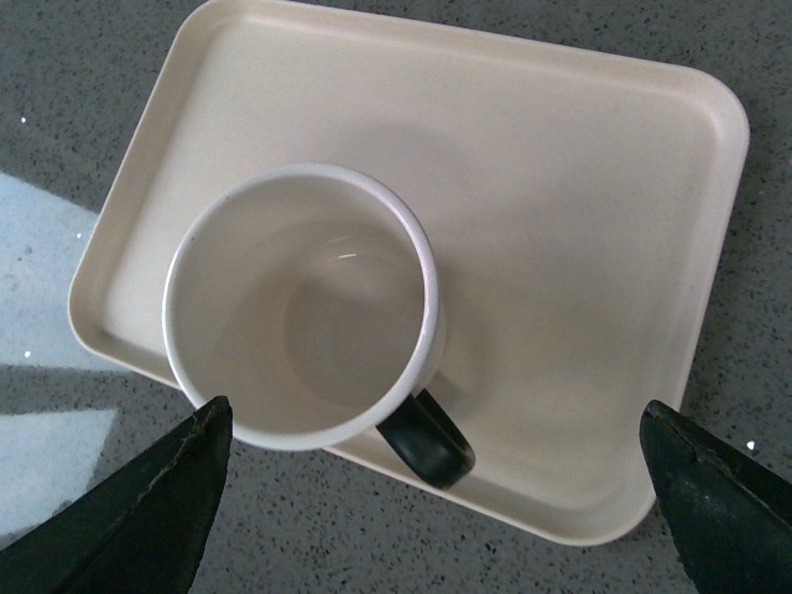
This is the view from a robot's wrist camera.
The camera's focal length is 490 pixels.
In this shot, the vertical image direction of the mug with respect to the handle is up.
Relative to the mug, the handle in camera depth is closer.
